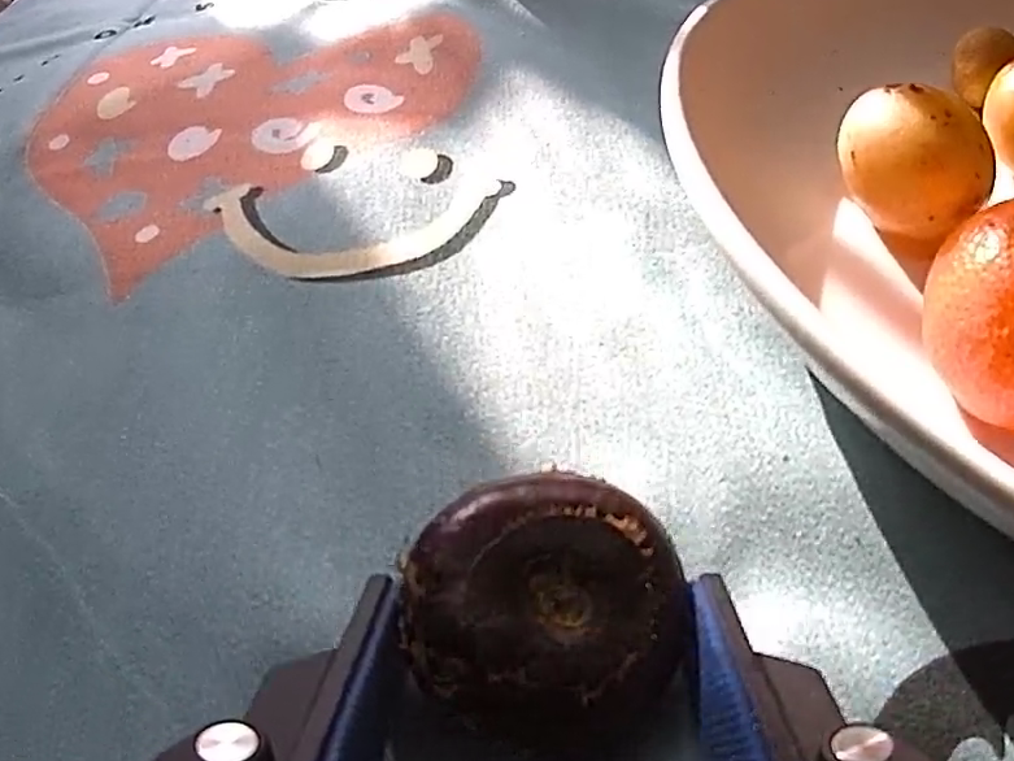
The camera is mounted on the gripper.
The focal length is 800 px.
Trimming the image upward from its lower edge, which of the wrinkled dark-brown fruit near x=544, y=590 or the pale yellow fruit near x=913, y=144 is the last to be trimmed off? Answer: the pale yellow fruit
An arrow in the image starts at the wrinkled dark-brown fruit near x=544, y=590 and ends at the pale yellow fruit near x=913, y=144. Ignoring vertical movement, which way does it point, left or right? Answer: right
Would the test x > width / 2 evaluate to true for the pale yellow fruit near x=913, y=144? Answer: yes
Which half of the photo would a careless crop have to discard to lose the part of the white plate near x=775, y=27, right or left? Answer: right
